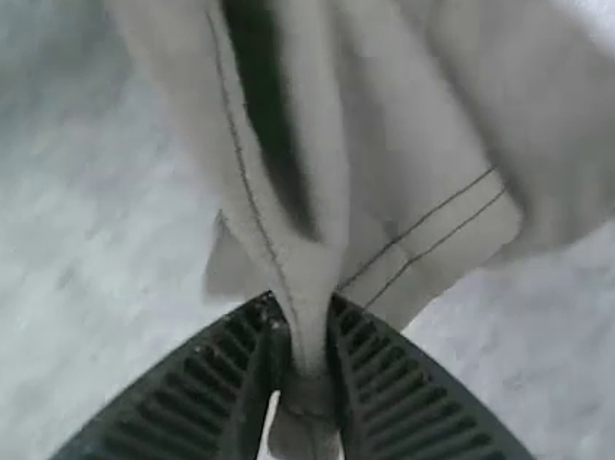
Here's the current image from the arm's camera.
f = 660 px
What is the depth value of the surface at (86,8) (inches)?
8.6 in.
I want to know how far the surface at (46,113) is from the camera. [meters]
0.227 m.
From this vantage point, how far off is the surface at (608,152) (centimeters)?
22.7 cm.
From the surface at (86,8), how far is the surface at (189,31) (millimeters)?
105 mm.
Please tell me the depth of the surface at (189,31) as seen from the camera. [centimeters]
13.0 cm.
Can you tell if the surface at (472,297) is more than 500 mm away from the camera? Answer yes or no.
No.
